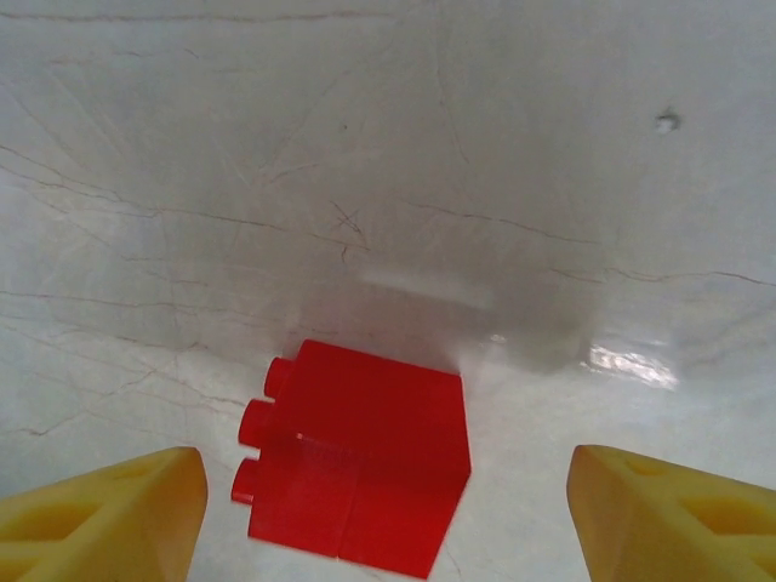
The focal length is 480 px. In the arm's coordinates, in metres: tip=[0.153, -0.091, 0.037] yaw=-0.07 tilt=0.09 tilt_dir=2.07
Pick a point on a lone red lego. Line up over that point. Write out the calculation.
Lone red lego: pixel (359, 474)
Where the gripper would land: (385, 472)
Offset right in the picture ≈ -0.004 m
Offset up in the picture ≈ 0.004 m
Picture right, in the arm's axes = (cos(yaw), sin(yaw)) = (cos(-0.07), sin(-0.07)) = (0.998, -0.070)
Picture up, in the arm's axes = (-sin(yaw), cos(yaw)) = (0.070, 0.998)
Move = offset right × picture right + offset up × picture up = -0.004 × (0.998, -0.070) + 0.004 × (0.070, 0.998) = (-0.004, 0.004) m
New position = tip + move = (0.153, -0.091) + (-0.004, 0.004) = (0.149, -0.087) m
Length of the move = √((-0.004)² + 0.004²) = 0.006 m
Lined up to begin with (within 0.02 m)? 0.006 < 0.02, so yes
